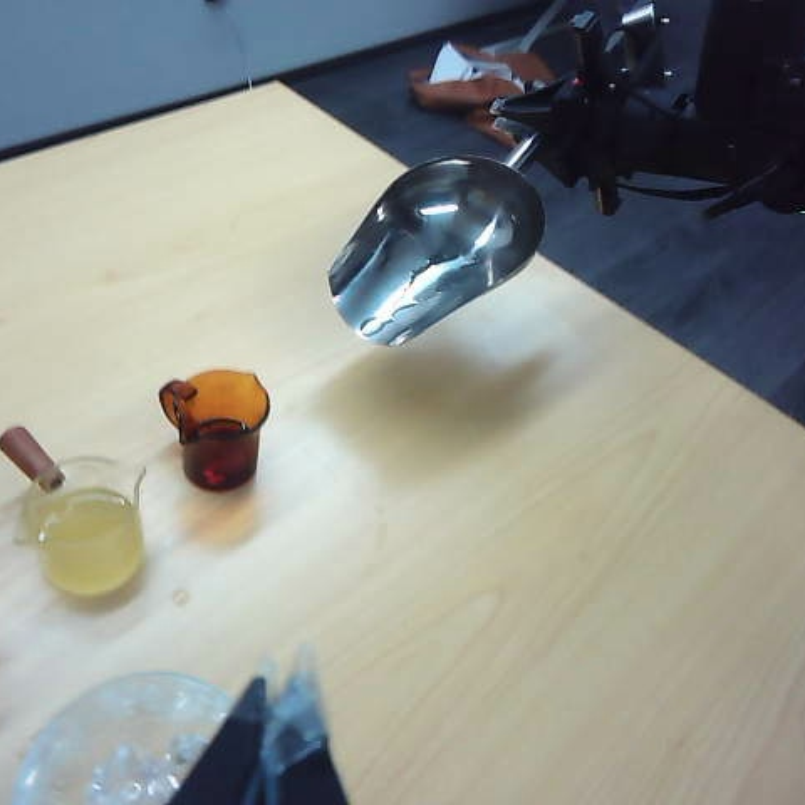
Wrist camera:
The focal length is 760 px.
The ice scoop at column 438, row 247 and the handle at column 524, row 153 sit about 12 cm from each other.
